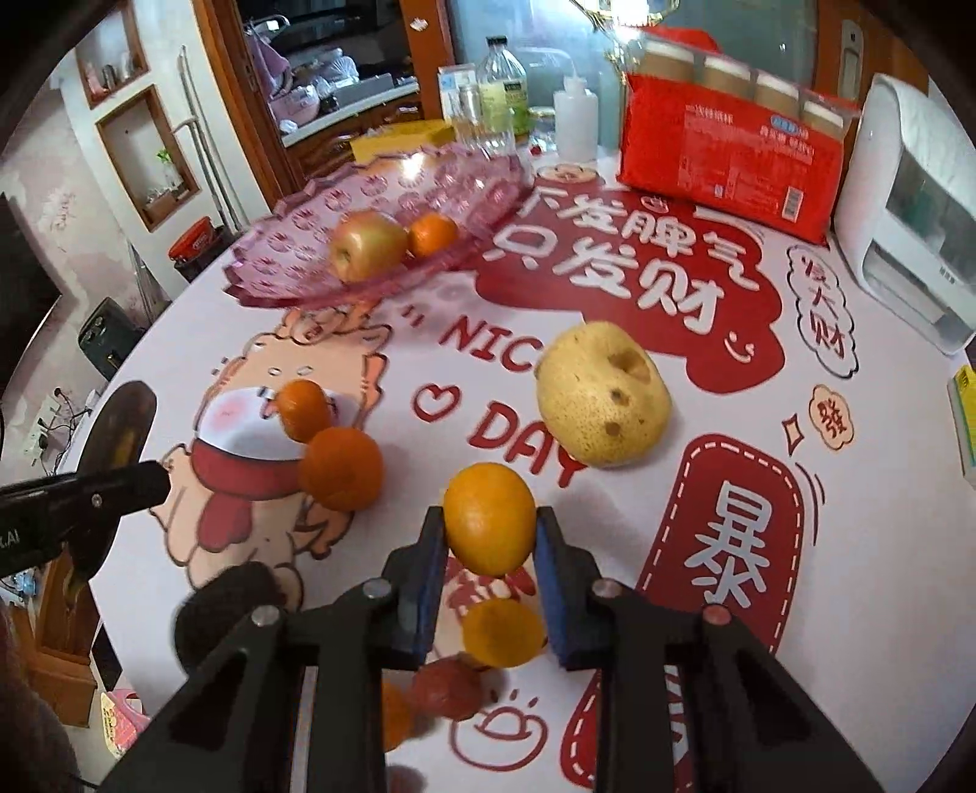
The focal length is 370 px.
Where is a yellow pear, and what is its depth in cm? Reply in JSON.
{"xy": [604, 400], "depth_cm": 15.2}
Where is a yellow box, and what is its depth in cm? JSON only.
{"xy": [404, 136], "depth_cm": 45.2}
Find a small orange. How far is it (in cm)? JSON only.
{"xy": [340, 469], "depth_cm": 17.2}
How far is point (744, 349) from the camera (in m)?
0.227
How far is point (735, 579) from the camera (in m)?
0.152
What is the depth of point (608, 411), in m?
0.151
